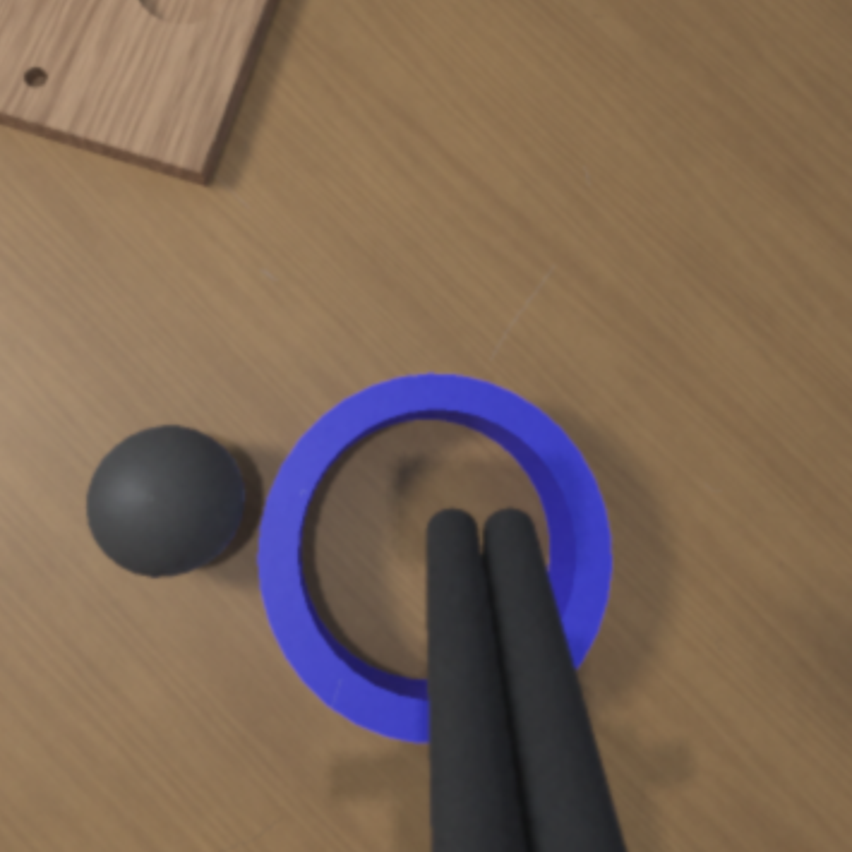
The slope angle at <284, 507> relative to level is 0 deg.
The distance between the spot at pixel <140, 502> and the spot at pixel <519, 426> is 10 centimeters.
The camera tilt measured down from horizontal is 80 deg.
